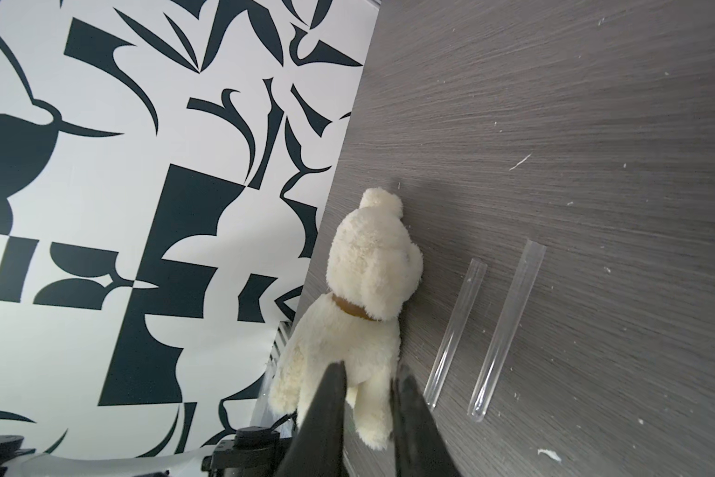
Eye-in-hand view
<question>How far apart are the fingertips and the test tube at column 532, row 256?
A: 88.3 centimeters B: 21.4 centimeters C: 179.2 centimeters D: 43.5 centimeters</question>
<answer>B</answer>
